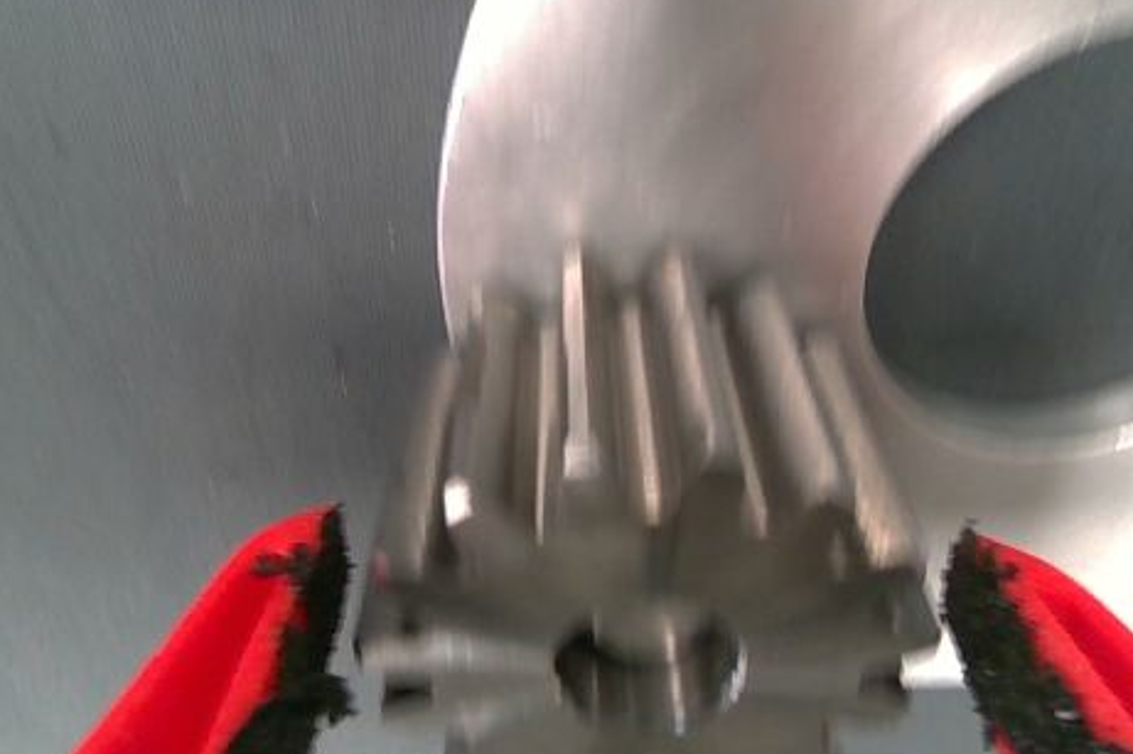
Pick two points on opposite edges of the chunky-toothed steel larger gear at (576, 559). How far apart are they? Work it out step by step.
Actual size ≈ 4.7 cm
Edge pixels: (359, 649), (870, 439)
Size in the image = sqrt((870 - 359)^2 + (649 - 439)^2) = 552 px
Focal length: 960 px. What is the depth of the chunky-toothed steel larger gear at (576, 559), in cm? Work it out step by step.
Depth = focal length * actual size / size in the image = 960 * 4.7 / 552 = 8.2 cm
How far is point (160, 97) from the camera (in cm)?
9.4
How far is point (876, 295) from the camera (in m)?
0.11
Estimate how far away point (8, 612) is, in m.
0.14
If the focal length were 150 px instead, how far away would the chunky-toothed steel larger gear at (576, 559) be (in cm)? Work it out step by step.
Depth = focal length * actual size / size in the image = 150 * 4.7 / 552 = 1.3 cm
